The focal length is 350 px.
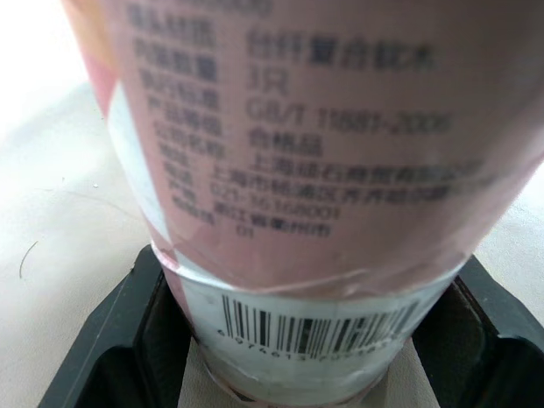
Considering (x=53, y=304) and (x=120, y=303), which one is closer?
(x=120, y=303)

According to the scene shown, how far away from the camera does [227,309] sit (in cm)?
5.5

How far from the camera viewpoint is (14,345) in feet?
0.279

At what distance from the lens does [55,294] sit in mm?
94

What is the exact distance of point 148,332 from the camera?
59 mm

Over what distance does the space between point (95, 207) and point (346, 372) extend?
9.5 cm

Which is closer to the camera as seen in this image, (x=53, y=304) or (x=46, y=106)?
(x=53, y=304)

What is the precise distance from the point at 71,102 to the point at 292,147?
0.525 feet

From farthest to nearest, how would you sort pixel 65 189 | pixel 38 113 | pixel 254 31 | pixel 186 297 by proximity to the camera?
pixel 38 113 → pixel 65 189 → pixel 186 297 → pixel 254 31

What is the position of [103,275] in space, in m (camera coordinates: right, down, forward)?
(-0.048, 0.020, 0.098)

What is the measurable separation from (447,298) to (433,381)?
0.018 metres

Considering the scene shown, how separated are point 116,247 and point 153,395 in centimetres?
5.4

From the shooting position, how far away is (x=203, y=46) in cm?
3.8

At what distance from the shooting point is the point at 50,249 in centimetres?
10.4

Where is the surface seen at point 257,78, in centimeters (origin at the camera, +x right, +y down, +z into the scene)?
(-0.2, -1.4, 3.9)

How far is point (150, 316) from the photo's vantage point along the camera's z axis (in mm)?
60

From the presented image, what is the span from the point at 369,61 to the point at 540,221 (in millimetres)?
108

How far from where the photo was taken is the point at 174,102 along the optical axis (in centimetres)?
4.3

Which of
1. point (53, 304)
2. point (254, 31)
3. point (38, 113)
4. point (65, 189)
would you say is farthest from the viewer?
point (38, 113)

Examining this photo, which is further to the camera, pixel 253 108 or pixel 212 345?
pixel 212 345

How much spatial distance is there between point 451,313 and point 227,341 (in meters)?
0.042

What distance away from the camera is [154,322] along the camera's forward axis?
0.061 m

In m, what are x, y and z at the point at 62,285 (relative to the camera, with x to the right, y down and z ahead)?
(-0.059, 0.023, 0.096)
